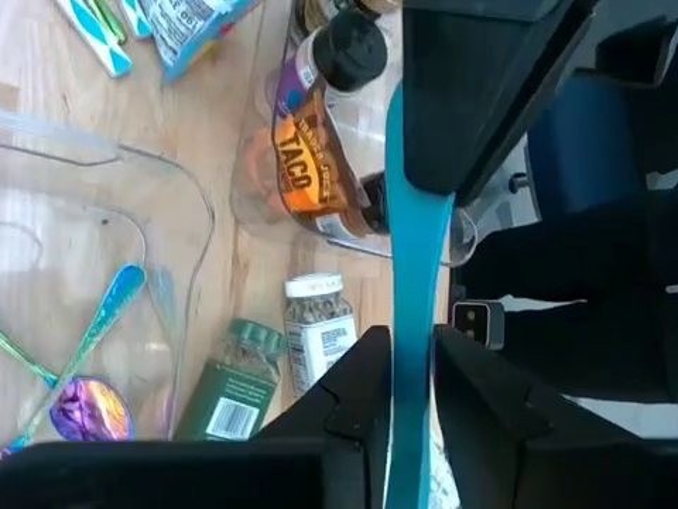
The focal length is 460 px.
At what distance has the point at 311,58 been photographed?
0.960ft

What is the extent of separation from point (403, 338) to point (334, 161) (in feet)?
0.61

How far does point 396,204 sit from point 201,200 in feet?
0.87

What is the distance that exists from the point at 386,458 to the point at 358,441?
31 millimetres

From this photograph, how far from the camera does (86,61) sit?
30.5 cm

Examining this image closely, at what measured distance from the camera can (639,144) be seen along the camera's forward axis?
1268 mm

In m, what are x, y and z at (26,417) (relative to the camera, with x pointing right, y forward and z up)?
(-0.184, 0.276, -0.096)

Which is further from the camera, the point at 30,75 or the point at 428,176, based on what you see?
the point at 30,75

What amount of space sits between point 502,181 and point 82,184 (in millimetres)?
1485

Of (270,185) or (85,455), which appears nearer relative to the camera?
(85,455)

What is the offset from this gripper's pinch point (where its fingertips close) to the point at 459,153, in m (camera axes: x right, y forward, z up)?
(0.008, -0.016, 0.041)

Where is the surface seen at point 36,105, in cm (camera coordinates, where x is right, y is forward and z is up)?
(-18.5, 28.9, 9.1)

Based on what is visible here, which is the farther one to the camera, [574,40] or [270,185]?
[270,185]

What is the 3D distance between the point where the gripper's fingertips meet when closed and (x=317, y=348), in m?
0.24

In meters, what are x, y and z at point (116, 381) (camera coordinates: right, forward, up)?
(-0.144, 0.303, -0.082)

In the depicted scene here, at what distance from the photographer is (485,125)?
90mm

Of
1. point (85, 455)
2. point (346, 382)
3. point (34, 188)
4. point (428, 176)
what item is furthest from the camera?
point (34, 188)

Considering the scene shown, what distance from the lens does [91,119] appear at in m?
0.30

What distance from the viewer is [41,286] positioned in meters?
0.28

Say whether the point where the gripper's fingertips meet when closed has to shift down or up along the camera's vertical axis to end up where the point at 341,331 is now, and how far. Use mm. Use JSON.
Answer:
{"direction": "down", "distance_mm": 38}

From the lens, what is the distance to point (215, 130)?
34.9 cm

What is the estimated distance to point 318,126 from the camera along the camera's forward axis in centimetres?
27.1

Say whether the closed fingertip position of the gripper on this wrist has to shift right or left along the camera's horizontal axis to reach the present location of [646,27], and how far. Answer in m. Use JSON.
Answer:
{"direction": "right", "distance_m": 0.062}

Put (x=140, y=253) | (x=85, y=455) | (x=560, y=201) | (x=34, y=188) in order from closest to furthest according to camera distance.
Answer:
1. (x=85, y=455)
2. (x=34, y=188)
3. (x=140, y=253)
4. (x=560, y=201)

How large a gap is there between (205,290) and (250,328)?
0.05 meters

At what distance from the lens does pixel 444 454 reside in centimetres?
40.4

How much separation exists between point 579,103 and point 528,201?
1.668 feet
